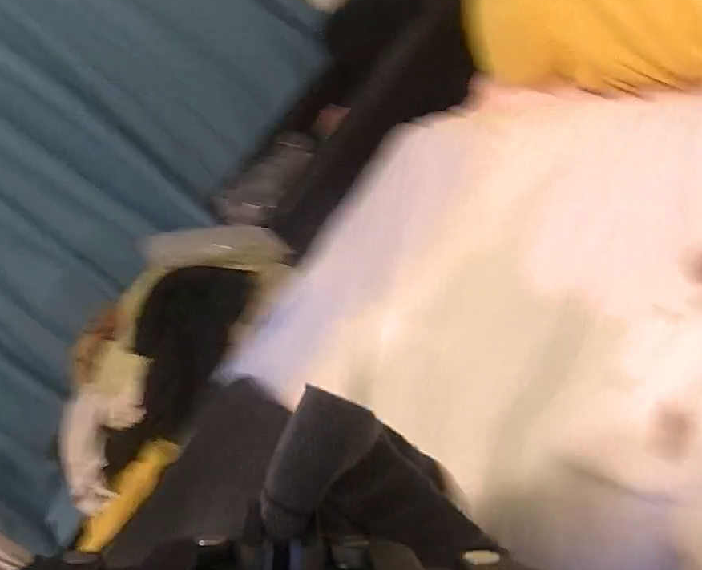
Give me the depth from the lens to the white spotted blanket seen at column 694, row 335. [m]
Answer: I'd say 0.266 metres.
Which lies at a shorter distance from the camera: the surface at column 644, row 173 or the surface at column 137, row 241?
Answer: It looks like the surface at column 644, row 173 is nearer.
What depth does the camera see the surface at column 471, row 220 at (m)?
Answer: Its depth is about 0.484 metres.
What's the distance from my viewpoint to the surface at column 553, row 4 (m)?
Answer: About 0.542 metres.
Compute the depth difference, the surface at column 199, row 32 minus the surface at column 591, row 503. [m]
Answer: 1.392 metres more distance.
